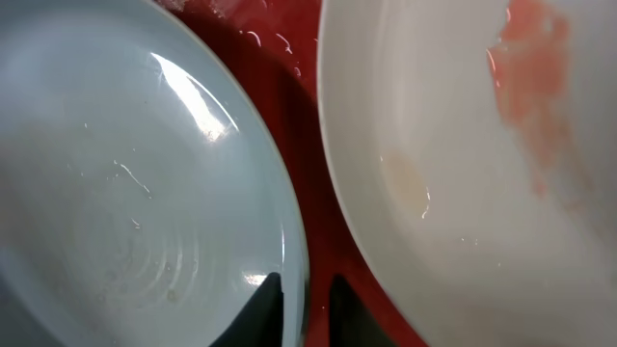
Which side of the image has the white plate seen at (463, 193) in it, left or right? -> right
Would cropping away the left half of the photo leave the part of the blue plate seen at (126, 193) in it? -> no
